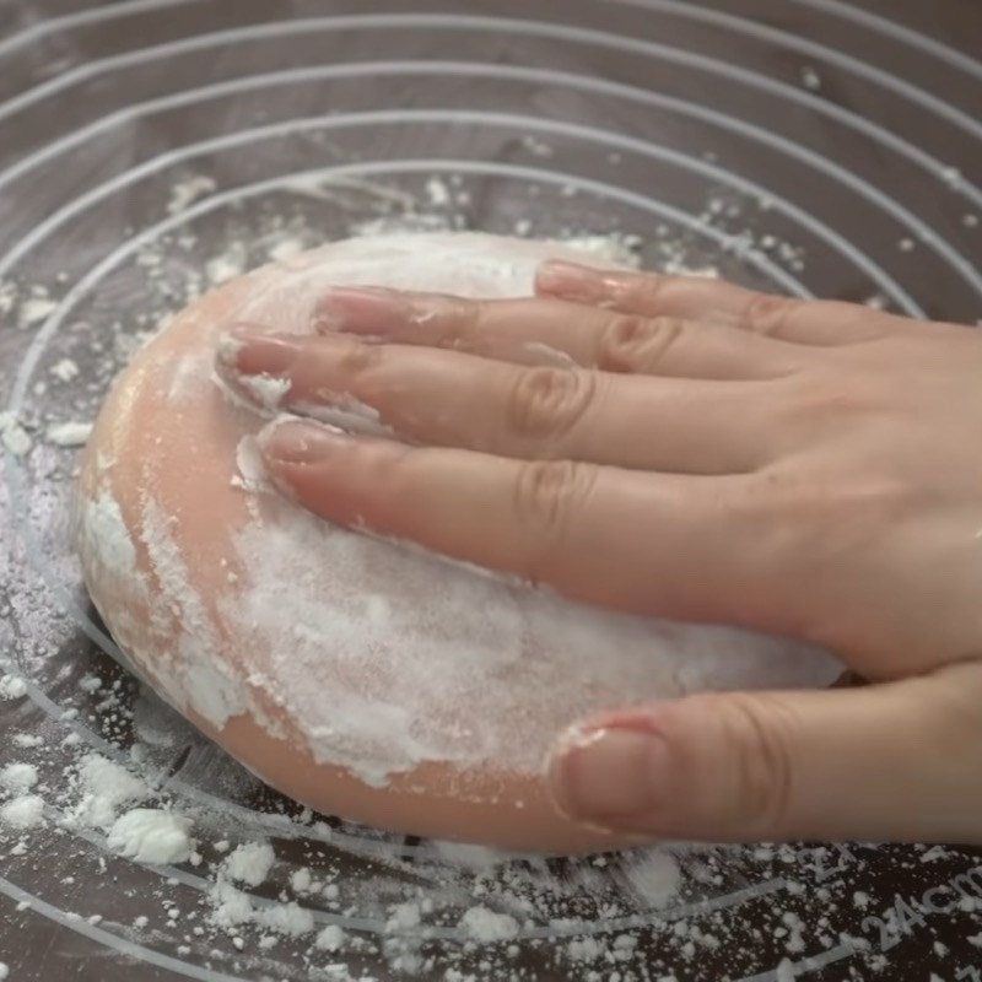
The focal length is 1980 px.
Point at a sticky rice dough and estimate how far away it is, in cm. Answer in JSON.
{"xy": [355, 608], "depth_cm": 26.9}
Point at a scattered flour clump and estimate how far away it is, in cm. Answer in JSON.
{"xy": [151, 836], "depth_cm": 27.7}
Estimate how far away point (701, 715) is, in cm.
24.0
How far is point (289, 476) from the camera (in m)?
0.27
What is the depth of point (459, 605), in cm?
26.9
